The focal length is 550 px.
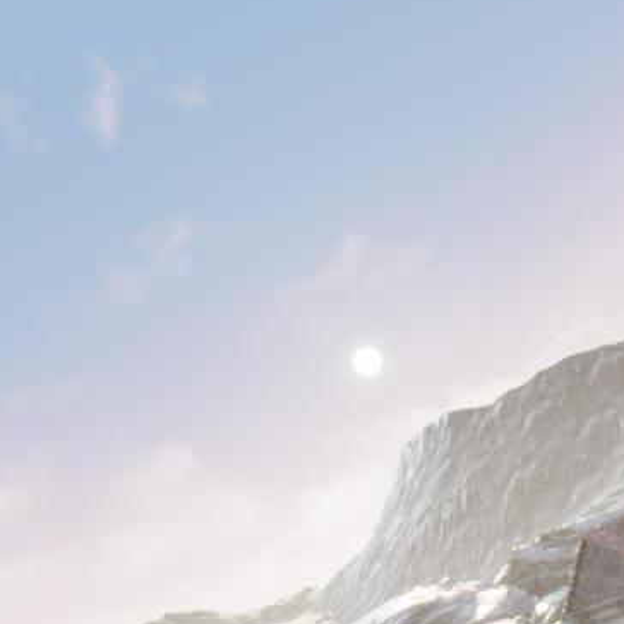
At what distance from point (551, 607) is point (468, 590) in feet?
21.9

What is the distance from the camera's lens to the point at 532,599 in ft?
120

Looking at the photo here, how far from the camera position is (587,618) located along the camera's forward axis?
23.1 metres

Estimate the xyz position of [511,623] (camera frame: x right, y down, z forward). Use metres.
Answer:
(11.03, 17.34, 27.95)

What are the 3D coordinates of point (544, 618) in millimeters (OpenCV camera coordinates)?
(14960, 19899, 32632)

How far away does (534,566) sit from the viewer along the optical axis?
40.7m

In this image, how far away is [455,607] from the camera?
119 feet

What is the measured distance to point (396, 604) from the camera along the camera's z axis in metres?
39.5

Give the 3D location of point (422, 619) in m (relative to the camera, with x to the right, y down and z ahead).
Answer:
(7.81, 21.91, 35.77)

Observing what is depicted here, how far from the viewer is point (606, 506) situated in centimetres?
7605

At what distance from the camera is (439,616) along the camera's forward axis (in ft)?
116

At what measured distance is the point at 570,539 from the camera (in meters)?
41.8

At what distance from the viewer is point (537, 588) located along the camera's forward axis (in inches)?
1569
